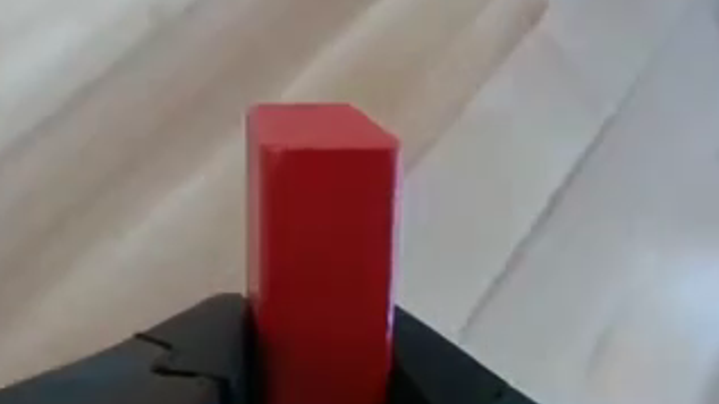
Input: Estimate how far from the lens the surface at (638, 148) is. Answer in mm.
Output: Estimated at 293 millimeters.
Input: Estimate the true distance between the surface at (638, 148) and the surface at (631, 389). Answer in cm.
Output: I get 8.8 centimeters.
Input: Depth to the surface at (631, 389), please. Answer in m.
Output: Estimated at 0.264 meters.
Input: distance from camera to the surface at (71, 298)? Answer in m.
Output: The depth is 0.161 meters.
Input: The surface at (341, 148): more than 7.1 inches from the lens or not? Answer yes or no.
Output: no
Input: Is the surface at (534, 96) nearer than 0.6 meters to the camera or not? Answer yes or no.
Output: yes
